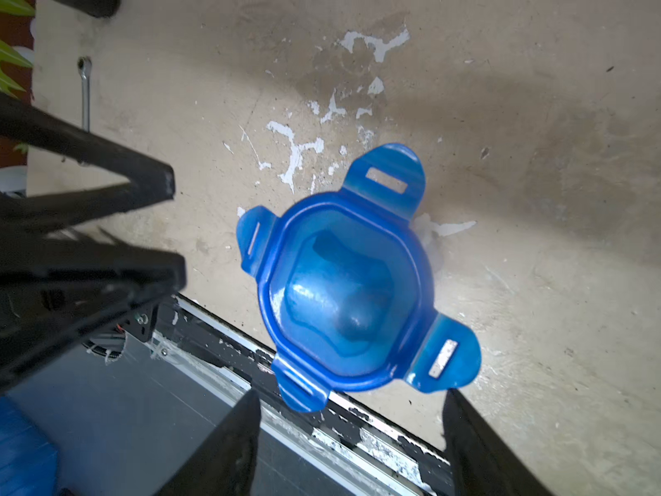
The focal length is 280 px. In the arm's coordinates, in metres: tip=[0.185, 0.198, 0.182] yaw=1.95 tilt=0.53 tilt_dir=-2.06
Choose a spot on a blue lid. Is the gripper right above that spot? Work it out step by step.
Blue lid: at (336, 261)
Going straight down, the gripper lands at: (373, 367)
Gap right in the picture ≈ -0.017 m
Gap up in the picture ≈ 0.043 m
Picture right, in the arm's axes = (cos(yaw), sin(yaw)) = (cos(1.95), sin(1.95)) = (-0.370, 0.929)
Picture up, in the arm's axes = (-sin(yaw), cos(yaw)) = (-0.929, -0.370)
Move = gap right * picture right + gap up * picture up = -0.017 * (-0.370, 0.929) + 0.043 * (-0.929, -0.370) = (-0.034, -0.032) m
New position = tip + move = (0.185, 0.198) + (-0.034, -0.032) = (0.151, 0.166) m
Distance to move = sqrt((-0.034)^2 + (-0.032)^2) = 0.047 m
Lined up (within 0.02 m)? 0.047 >= 0.02, so no
